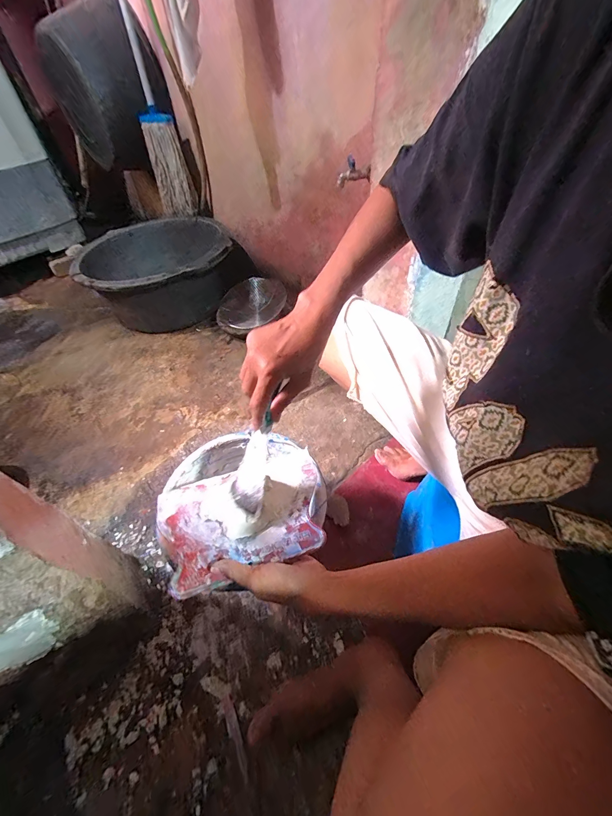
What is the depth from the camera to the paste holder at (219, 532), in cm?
41.1
